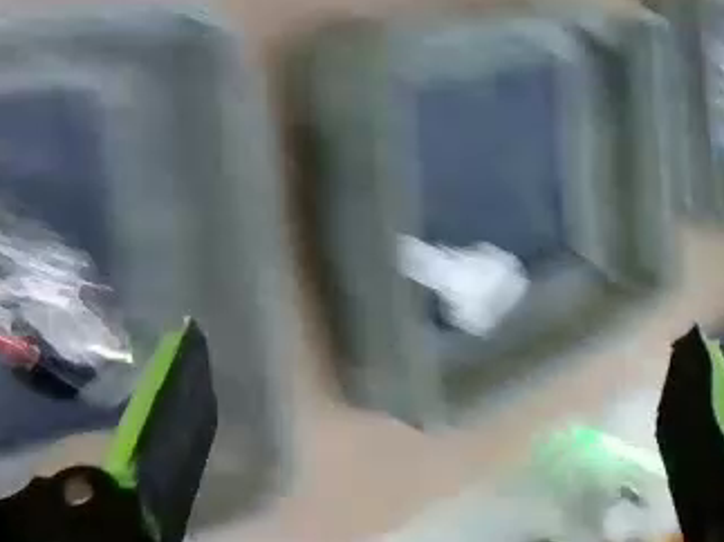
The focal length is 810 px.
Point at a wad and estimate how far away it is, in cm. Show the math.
Pixel: (460, 276)
Opposite edges: (456, 328), (464, 247)
Apparent size = √((464 - 456)² + (328 - 247)²) = 81 px
True size ≈ 6.1 cm
Distance from the camera = focal length · true size / apparent size = 810 · 6.1 / 81 = 61.0 cm
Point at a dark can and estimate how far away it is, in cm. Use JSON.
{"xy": [10, 276], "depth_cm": 34.9}
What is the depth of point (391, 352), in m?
0.495
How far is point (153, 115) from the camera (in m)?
0.401
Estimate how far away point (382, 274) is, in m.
0.486
